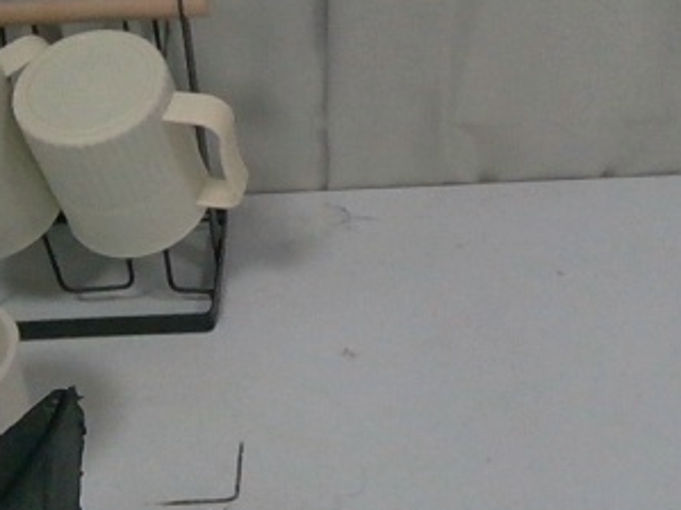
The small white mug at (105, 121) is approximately 9 cm in width.
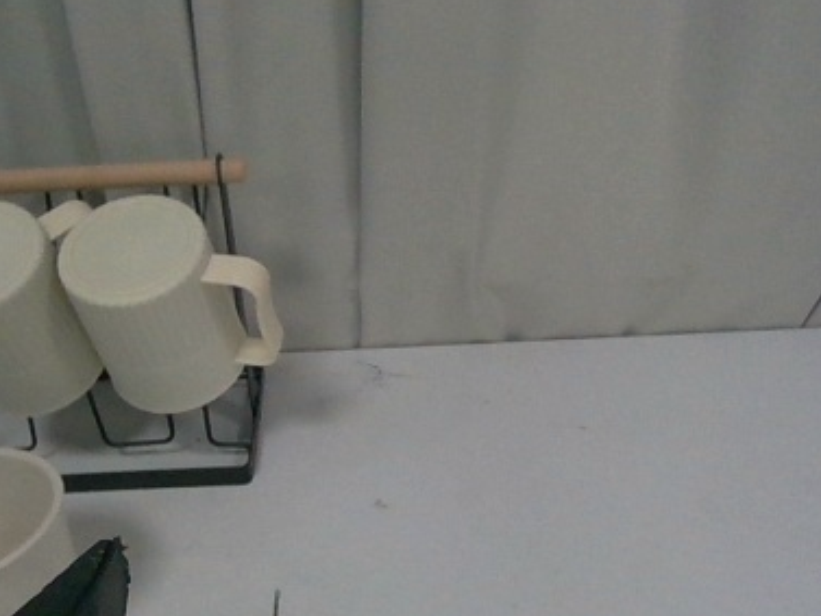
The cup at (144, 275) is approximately 8 cm in width.
